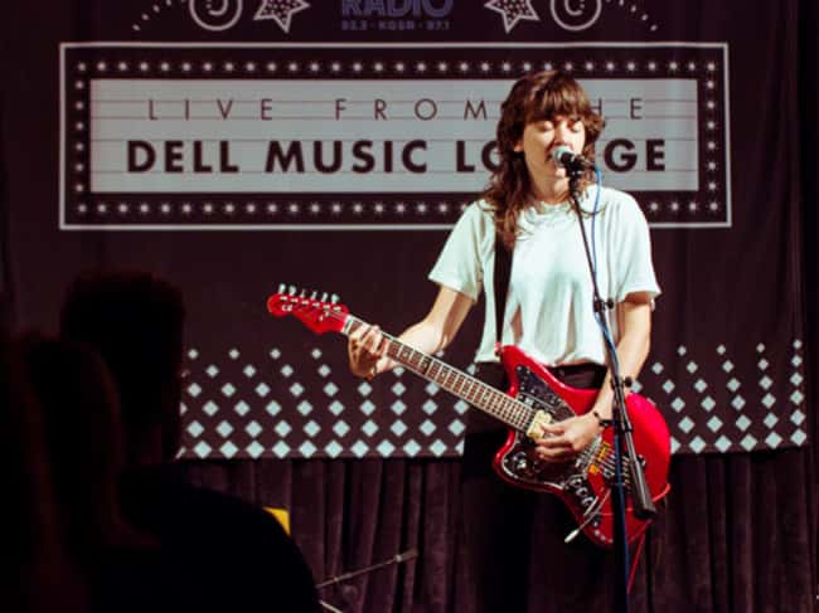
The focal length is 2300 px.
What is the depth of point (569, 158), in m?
5.65
